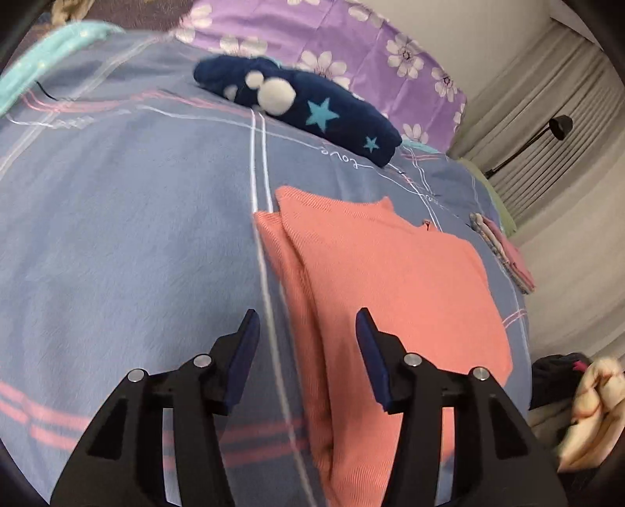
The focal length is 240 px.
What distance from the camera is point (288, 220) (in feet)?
0.58

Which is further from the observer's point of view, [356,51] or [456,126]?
[456,126]

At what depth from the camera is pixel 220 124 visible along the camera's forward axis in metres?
0.23

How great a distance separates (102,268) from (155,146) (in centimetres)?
12.4

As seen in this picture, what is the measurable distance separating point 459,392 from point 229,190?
0.632ft

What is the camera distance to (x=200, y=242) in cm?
14.5

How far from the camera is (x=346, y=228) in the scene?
8.08 inches

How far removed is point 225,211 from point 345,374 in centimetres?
13.7

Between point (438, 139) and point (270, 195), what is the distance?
4.403 feet

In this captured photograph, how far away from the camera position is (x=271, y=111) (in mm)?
340

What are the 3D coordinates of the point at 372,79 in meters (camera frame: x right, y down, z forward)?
(0.266, -0.772, 0.838)

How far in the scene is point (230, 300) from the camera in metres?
0.14

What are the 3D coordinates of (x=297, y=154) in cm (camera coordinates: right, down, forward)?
(-1.6, -11.4, 25.9)

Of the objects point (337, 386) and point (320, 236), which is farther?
point (320, 236)

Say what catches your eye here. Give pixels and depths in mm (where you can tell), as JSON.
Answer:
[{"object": "blue bed cover", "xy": [129, 242], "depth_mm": 119}, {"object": "purple flowered pillow", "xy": [332, 43]}, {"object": "salmon-coloured garment", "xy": [395, 281], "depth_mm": 200}]

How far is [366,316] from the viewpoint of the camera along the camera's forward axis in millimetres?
114

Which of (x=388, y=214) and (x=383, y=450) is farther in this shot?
(x=388, y=214)

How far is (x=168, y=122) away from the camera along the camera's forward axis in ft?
0.62
